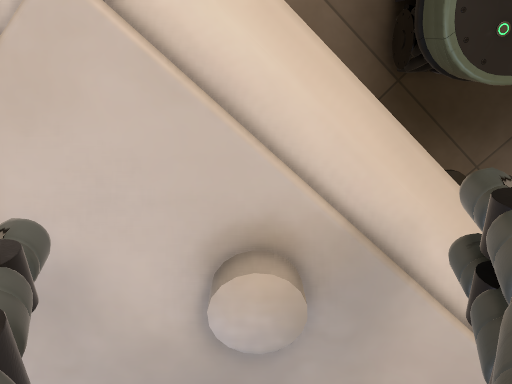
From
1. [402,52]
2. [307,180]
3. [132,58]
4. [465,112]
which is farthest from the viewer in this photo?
[465,112]

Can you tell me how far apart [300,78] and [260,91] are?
1.9cm

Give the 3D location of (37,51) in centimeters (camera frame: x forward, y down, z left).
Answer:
(14.3, -5.2, 8.1)

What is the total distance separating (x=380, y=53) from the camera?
0.84 meters

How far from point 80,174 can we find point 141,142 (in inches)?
1.18

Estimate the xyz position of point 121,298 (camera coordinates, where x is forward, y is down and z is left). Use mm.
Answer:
(186, 51, 64)

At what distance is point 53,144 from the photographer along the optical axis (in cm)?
15.7

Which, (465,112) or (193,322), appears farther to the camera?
(465,112)

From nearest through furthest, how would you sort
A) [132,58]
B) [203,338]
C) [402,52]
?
[132,58], [203,338], [402,52]

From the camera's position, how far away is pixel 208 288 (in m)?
0.18

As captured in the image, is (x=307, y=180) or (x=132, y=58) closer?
(x=132, y=58)

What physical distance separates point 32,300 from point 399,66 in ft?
2.69

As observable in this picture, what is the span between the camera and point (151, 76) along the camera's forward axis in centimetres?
14.8

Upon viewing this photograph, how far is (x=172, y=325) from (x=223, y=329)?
0.127ft

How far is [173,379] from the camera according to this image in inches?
8.15

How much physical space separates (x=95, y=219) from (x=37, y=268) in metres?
0.06

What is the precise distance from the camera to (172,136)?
0.514ft

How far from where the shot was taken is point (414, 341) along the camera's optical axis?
200 millimetres

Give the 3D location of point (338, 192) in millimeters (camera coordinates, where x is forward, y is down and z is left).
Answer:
(176, 0, -37)

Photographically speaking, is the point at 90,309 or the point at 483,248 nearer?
the point at 483,248

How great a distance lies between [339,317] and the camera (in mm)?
193

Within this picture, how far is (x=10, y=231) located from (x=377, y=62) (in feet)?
2.80

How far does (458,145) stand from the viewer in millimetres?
920
